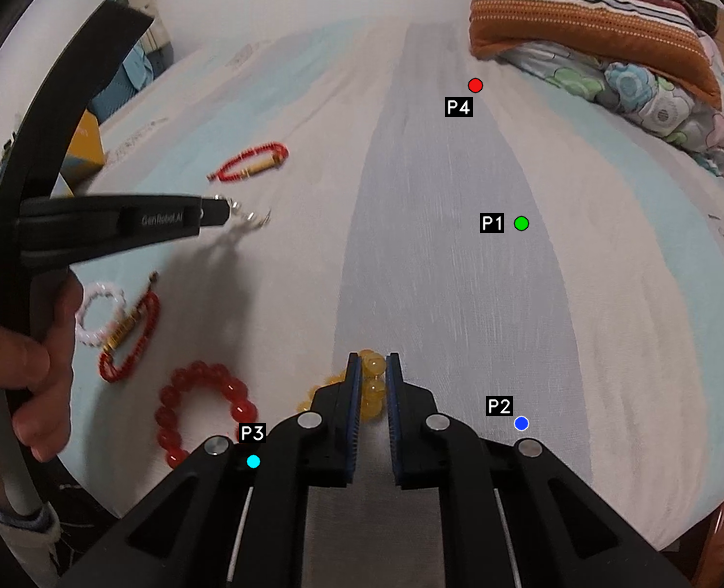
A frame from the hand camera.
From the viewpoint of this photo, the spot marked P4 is 406mm away.
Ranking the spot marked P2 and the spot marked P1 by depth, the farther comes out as the spot marked P1.
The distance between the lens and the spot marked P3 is 63mm.
